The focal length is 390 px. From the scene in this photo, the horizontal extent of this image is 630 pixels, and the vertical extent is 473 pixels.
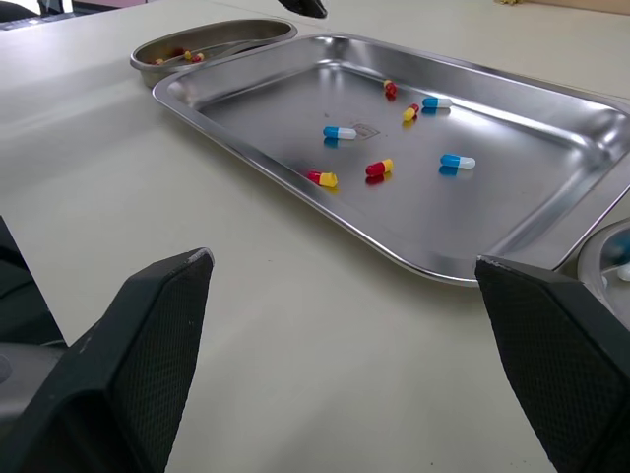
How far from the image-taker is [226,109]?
0.319m

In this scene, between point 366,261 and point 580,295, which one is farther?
point 366,261

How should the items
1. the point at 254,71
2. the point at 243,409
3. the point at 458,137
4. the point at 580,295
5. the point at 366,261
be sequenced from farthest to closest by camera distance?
the point at 254,71
the point at 458,137
the point at 366,261
the point at 243,409
the point at 580,295

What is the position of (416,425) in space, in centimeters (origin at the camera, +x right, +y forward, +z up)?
(3.4, 12.7, -6.2)

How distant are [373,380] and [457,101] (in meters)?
0.251

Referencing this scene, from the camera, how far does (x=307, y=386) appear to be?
0.143 metres

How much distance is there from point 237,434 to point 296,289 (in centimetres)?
6.8

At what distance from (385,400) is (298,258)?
3.16 inches

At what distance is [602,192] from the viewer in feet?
0.579

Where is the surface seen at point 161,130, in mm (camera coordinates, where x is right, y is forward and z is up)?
(-123, 304, 88)

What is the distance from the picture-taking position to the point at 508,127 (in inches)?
10.75

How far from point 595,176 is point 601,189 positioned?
6.0 centimetres

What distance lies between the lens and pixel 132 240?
0.206 metres

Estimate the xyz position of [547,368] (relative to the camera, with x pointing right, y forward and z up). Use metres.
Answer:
(0.044, 0.072, -0.024)

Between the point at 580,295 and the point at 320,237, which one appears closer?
the point at 580,295

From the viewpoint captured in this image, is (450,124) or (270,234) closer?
(270,234)

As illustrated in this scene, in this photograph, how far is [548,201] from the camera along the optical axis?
0.214 metres

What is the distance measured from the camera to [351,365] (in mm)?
149

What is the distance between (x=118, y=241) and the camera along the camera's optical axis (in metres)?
0.206

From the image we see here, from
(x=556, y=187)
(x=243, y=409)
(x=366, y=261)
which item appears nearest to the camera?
(x=243, y=409)

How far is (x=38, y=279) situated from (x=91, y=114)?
0.206m

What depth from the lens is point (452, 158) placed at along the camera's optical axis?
0.234m

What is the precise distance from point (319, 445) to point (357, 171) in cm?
16.2
